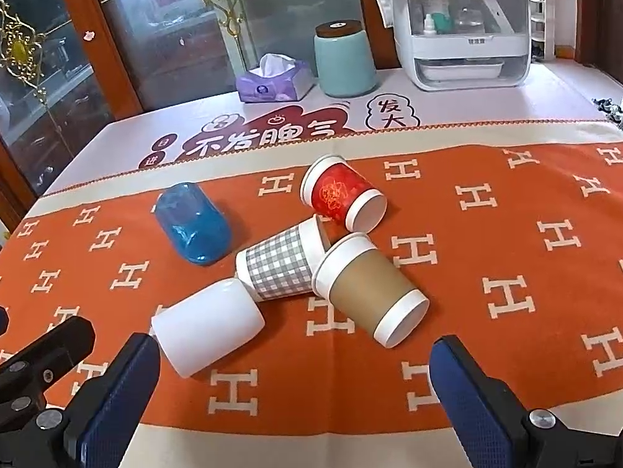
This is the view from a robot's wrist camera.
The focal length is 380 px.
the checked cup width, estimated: 84 millimeters
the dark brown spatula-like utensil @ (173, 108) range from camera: not in frame
